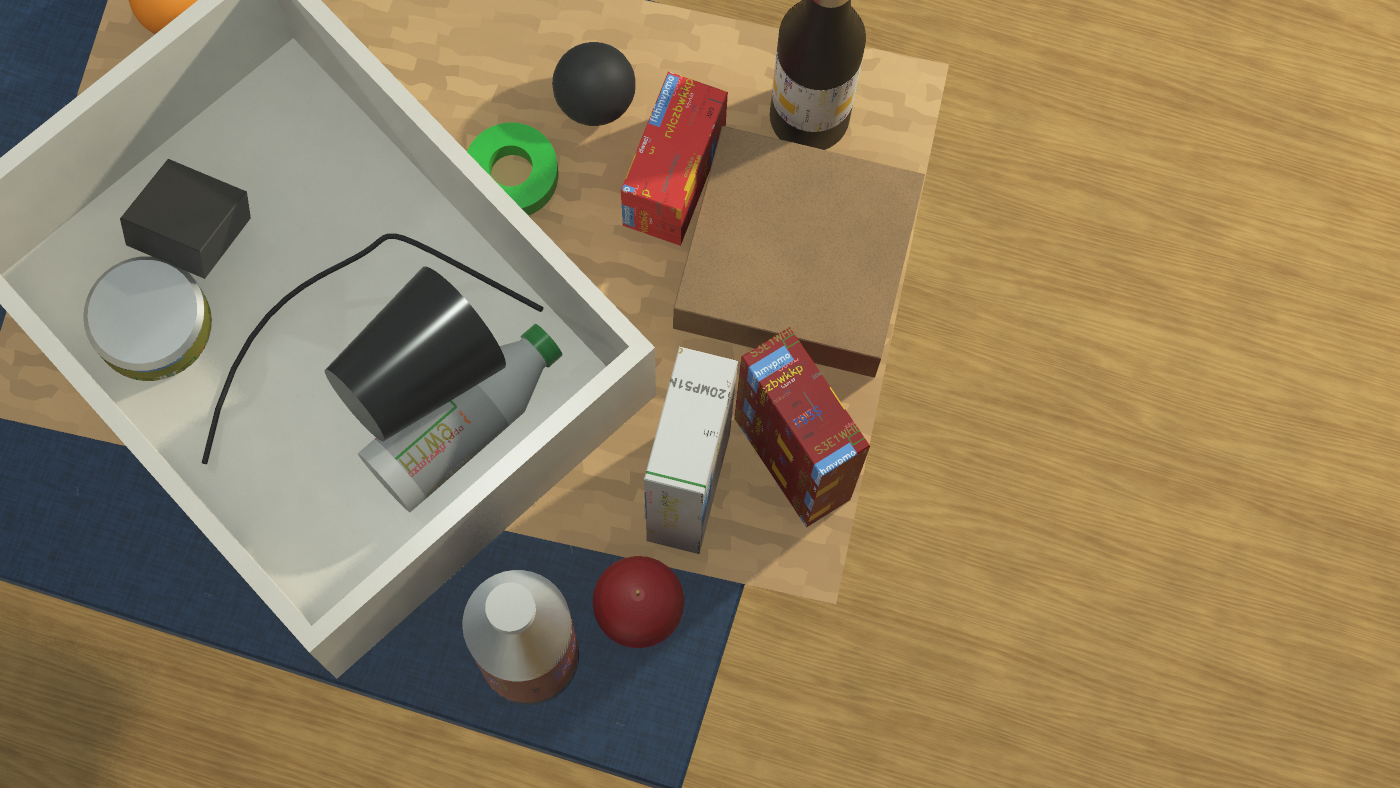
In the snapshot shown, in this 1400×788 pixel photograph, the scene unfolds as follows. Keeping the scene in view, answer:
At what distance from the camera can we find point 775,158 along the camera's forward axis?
1.564 m

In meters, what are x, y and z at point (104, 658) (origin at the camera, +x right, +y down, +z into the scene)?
(-0.616, 0.274, 2.258)

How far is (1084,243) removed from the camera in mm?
2395

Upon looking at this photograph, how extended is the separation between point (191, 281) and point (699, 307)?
36.1cm

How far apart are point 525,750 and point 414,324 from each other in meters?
0.900

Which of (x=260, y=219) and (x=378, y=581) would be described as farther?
(x=260, y=219)

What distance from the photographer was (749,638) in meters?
2.273

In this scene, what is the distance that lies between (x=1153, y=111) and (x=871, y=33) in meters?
0.327

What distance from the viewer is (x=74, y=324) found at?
157.2 cm

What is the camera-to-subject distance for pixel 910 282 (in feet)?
7.808

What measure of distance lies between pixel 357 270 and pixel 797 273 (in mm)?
321

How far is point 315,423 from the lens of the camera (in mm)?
1555

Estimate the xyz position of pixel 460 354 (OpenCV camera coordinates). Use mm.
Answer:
(-158, -26, 1443)

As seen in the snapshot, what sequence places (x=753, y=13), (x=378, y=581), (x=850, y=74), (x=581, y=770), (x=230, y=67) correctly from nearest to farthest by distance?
(x=378, y=581) < (x=850, y=74) < (x=230, y=67) < (x=581, y=770) < (x=753, y=13)

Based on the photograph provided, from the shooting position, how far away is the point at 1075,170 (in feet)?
7.931

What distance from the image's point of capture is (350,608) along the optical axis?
1402 mm

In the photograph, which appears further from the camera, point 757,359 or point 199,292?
point 199,292

